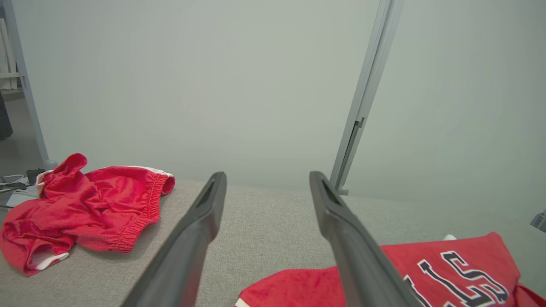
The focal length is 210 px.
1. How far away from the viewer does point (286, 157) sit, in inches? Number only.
27.7
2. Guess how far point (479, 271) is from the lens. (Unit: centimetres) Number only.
20.4
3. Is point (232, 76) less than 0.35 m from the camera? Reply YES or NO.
NO
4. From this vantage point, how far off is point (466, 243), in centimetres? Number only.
23.4
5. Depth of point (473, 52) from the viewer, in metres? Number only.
0.605
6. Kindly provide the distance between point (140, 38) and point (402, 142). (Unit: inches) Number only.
33.6
